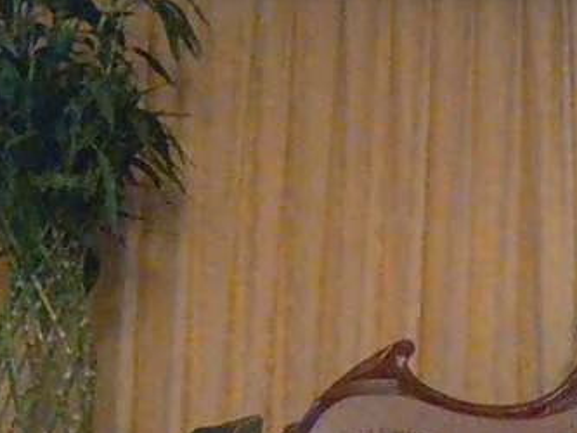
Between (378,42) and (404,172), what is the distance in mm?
500

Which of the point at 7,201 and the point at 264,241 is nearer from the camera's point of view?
the point at 7,201

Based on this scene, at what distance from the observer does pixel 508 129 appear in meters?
2.47

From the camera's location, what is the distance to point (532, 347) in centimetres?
236.6

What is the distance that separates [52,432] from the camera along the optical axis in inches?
79.68

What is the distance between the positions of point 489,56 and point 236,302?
4.310 feet

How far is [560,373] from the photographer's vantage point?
7.547 feet

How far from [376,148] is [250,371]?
951 millimetres

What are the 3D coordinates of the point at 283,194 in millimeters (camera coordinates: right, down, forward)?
(-14, -77, 2577)

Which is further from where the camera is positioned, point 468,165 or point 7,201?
point 468,165

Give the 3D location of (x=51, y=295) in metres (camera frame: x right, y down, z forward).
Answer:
(-0.652, 0.224, 1.997)

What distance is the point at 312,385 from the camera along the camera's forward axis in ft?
8.18

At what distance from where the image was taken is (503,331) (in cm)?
240.5

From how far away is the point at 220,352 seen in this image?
2560mm

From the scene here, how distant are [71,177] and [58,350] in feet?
1.66

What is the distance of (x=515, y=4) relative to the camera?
252.3 cm

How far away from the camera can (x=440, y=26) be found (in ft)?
8.38

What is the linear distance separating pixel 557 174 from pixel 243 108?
1.19m

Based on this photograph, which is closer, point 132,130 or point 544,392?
point 132,130

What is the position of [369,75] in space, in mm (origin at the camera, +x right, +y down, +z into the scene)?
(308, -525, 2575)

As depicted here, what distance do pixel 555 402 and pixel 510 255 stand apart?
0.71 metres
